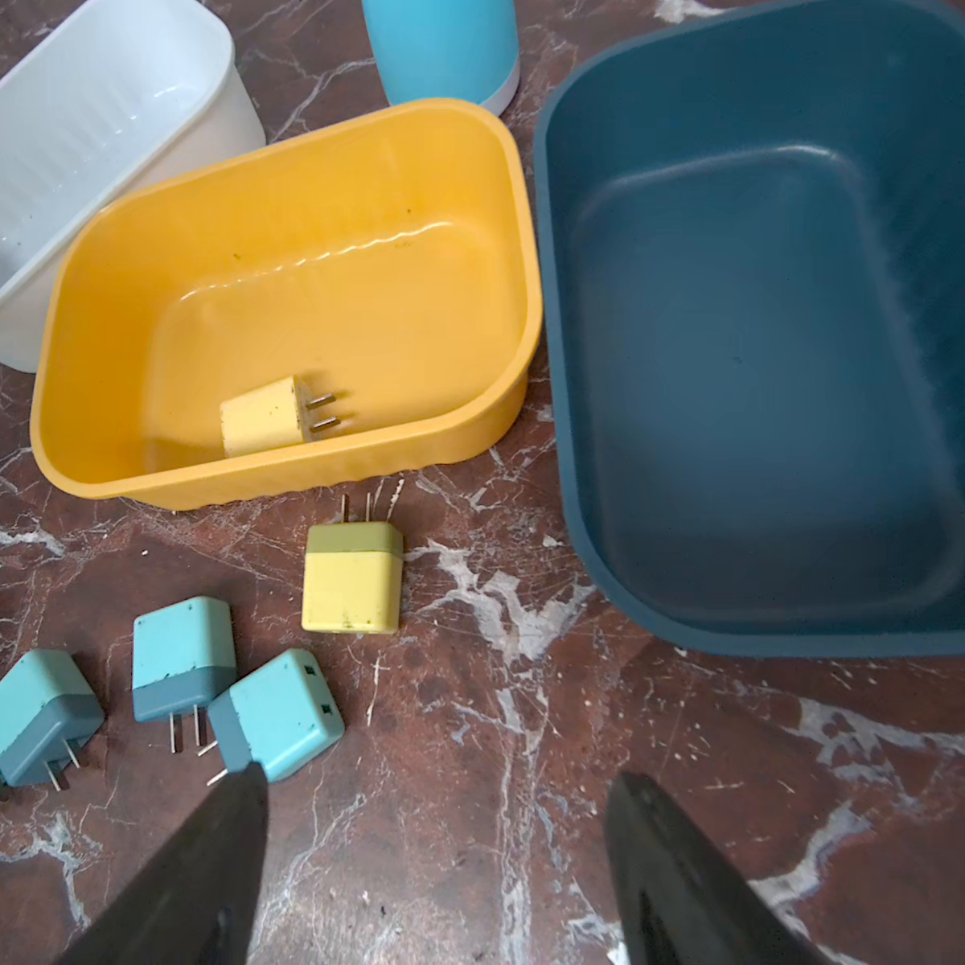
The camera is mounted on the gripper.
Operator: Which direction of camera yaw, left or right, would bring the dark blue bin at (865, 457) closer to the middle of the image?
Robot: Right
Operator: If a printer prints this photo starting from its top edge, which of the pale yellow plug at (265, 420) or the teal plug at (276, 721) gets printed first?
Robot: The pale yellow plug
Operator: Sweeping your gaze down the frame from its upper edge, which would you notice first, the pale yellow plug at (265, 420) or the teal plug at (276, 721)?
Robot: The pale yellow plug
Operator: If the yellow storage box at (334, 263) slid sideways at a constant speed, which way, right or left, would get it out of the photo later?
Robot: Right
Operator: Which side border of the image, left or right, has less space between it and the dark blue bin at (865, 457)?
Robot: Right
